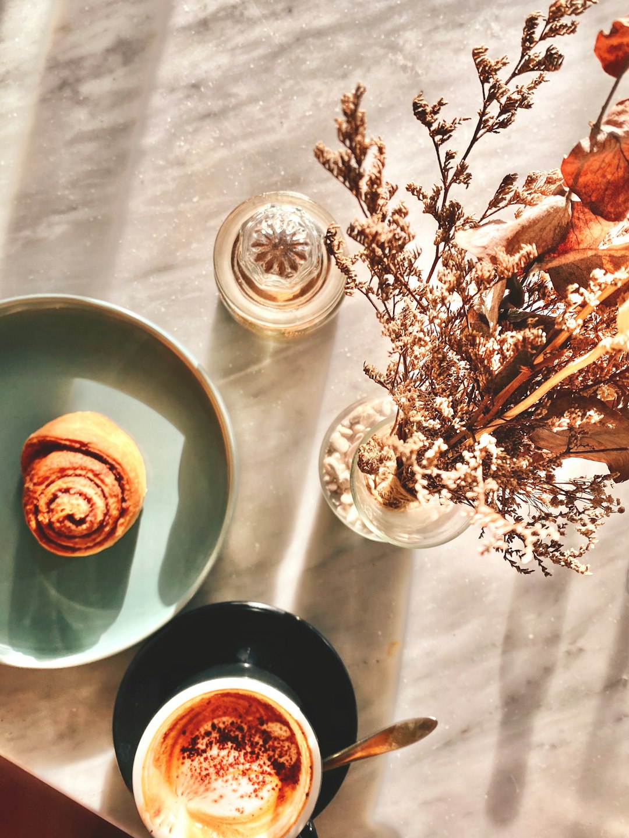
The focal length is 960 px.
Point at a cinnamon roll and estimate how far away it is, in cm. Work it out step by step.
Location: (81, 483)
Opposite edges: (76, 554), (87, 411)
Span in the image = √((87 − 76)² + (554 − 411)²) = 143 px
True span ≈ 8.2 cm
Distance = focal length × true span ÷ span in the image = 960 × 8.2 ÷ 143 = 55.0 cm
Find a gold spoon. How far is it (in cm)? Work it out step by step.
Location: (383, 742)
Opposite edges: (323, 765), (436, 721)
Span in the image = √((436 − 323)² + (765 − 721)²) = 121 px
True span ≈ 6.9 cm
Distance = focal length × true span ÷ span in the image = 960 × 6.9 ÷ 121 = 54.7 cm
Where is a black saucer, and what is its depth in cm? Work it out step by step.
Location: (239, 646)
Opposite edges: (129, 668), (350, 681)
Span in the image = √((350 − 129)² + (681 − 668)²) = 221 px
True span ≈ 13.2 cm
Distance = focal length × true span ÷ span in the image = 960 × 13.2 ÷ 221 = 57.3 cm
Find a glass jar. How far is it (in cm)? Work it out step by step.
Location: (360, 493)
Opposite edges: (329, 426), (430, 546)
Span in the image = √((430 − 329)² + (546 − 426)²) = 157 px
True span ≈ 8.6 cm
Distance = focal length × true span ÷ span in the image = 960 × 8.6 ÷ 157 = 52.6 cm
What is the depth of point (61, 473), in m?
0.55
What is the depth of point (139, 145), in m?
0.60
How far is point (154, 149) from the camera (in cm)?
60.1
